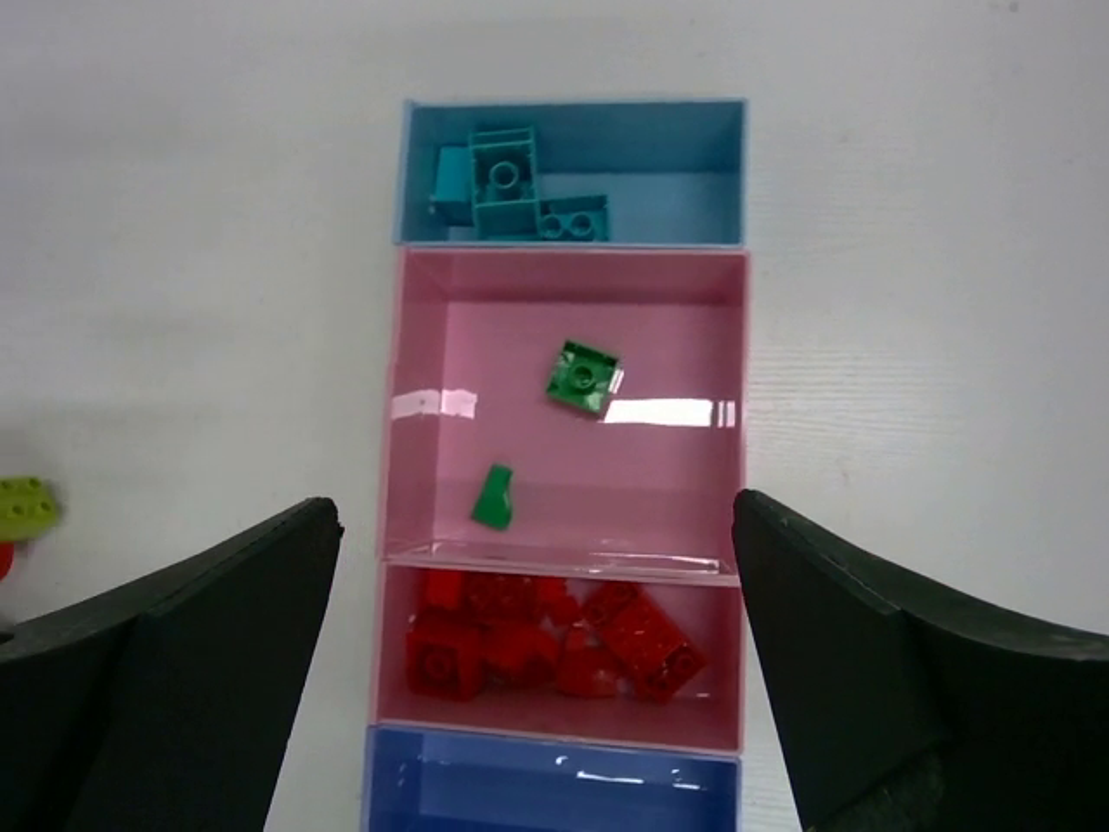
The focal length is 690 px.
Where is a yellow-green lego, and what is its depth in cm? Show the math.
Position in the image: (28, 510)
Opposite edges: (30, 477), (30, 538)
Span in the image = 538 - 477 = 61 px
Real span ≈ 3.5 cm
Depth = focal length · real span / span in the image = 690 · 3.5 / 61 = 39.6 cm
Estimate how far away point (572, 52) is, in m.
0.408
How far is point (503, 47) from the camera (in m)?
0.413
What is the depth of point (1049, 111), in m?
0.375
